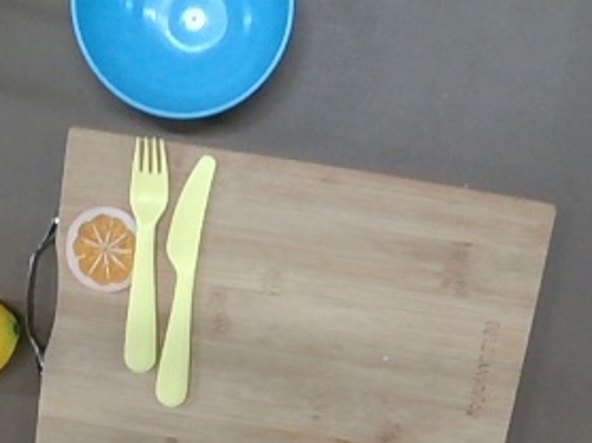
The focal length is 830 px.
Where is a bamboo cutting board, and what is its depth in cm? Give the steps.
Pixel: (294, 354)
Opposite edges: (56, 293), (520, 369)
Apparent size = √((520 - 56)² + (369 - 293)²) = 470 px
Actual size ≈ 32.4 cm
Distance = focal length · actual size / apparent size = 830 · 32.4 / 470 = 57.2 cm
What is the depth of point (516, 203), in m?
0.546
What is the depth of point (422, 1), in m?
0.539
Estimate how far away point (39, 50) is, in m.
0.552
